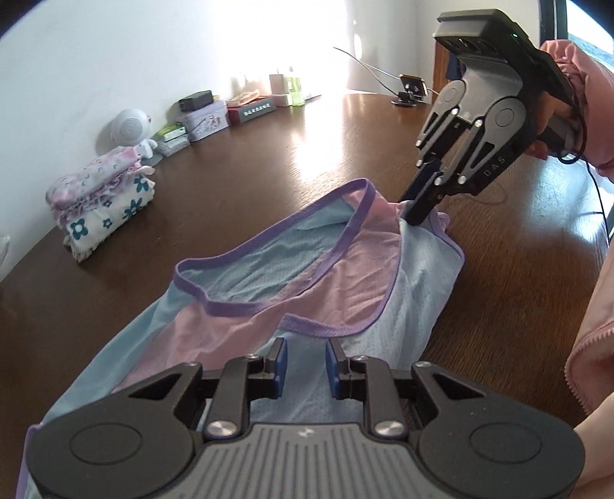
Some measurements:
* **farther from camera (pixel <427, 170> vs pixel <286, 151>):** Pixel <286, 151>.
* **farther one between pixel <520, 193> and pixel <182, 111>:** Pixel <182, 111>.
* **pixel <478, 273> observed depth:** 8.4 in.
